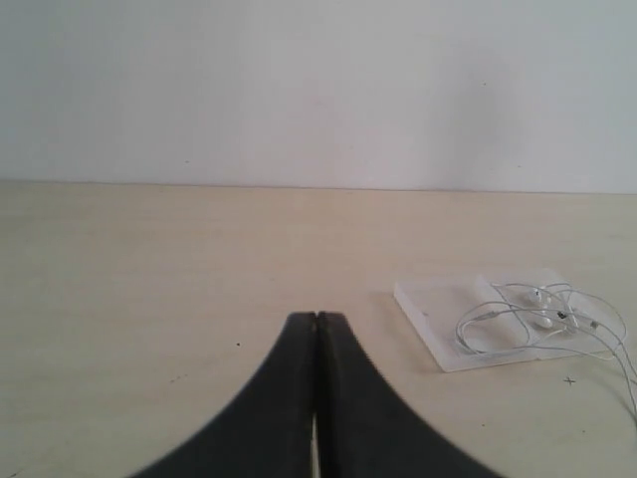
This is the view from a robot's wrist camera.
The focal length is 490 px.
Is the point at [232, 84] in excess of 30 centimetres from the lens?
Yes
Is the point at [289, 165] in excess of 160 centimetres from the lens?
No
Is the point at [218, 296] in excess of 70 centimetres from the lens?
No
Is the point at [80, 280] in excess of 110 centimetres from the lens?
No
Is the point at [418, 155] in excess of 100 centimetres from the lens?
No
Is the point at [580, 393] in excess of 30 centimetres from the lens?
Yes
